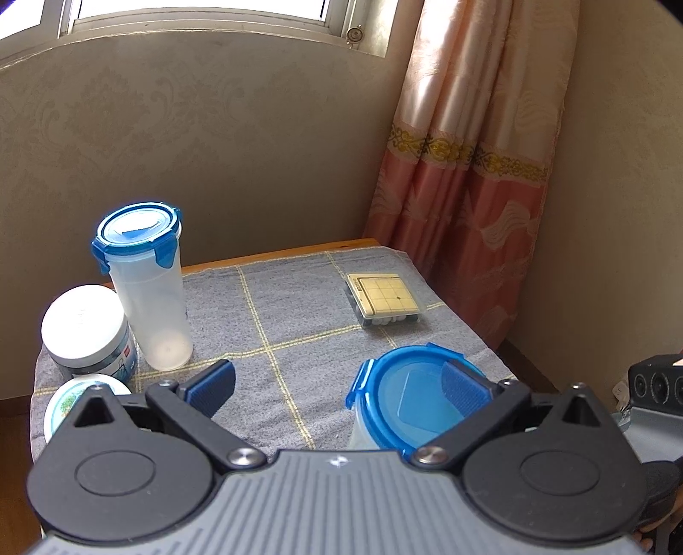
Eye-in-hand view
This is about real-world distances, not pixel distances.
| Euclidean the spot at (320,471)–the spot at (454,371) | 90 mm |
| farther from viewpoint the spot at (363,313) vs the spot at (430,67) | The spot at (430,67) |
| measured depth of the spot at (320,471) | 52 mm |
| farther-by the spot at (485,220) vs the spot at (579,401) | 664 mm |
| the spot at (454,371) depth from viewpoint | 125 mm |
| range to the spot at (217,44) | 410 mm |
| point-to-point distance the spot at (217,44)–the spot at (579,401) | 643 mm |
